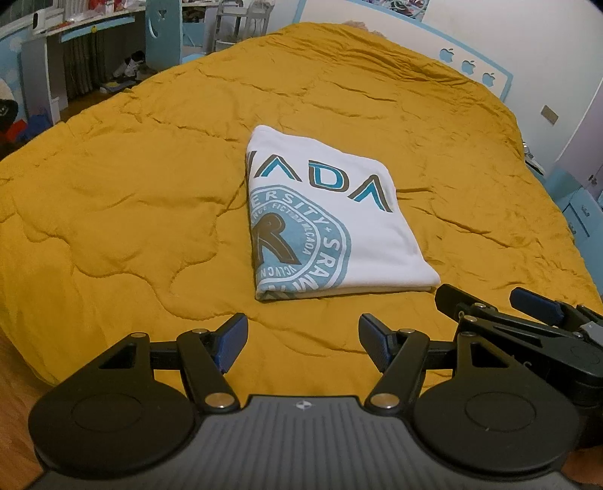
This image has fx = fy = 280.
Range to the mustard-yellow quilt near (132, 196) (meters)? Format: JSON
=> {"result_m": 0.274}
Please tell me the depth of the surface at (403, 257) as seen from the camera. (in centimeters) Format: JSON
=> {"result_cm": 31.6}
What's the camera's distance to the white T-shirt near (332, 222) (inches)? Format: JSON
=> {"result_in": 12.2}
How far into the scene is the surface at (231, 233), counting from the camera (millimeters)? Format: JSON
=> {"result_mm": 299}
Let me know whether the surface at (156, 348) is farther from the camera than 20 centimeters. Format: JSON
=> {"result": false}
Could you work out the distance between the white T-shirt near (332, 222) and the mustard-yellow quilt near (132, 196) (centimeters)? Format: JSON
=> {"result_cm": 22.7}
